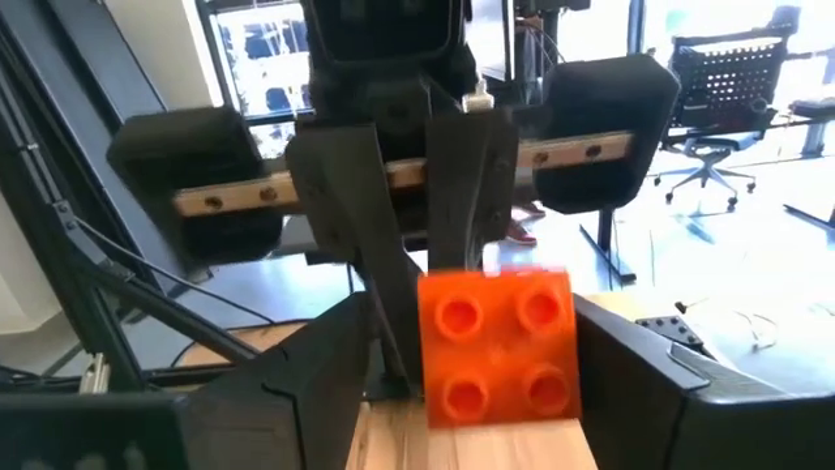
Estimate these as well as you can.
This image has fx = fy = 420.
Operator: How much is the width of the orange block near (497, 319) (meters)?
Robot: 0.032 meters
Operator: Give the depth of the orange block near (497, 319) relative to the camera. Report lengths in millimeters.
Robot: 90 millimeters
